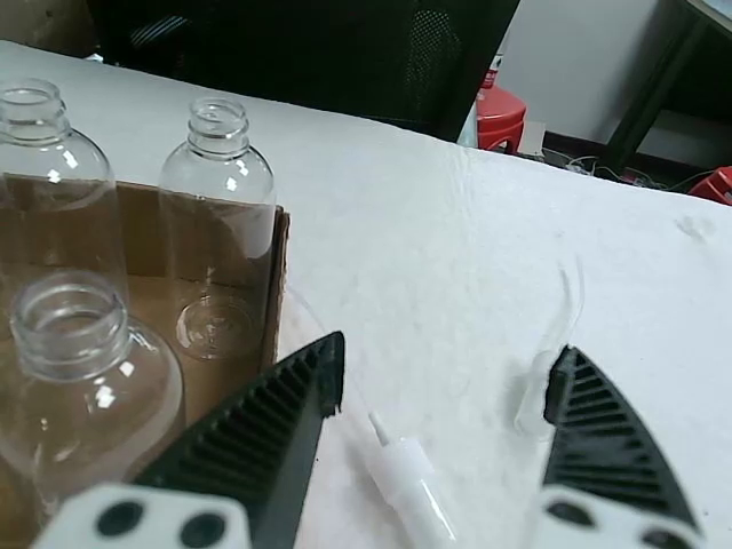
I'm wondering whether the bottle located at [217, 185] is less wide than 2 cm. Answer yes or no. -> no
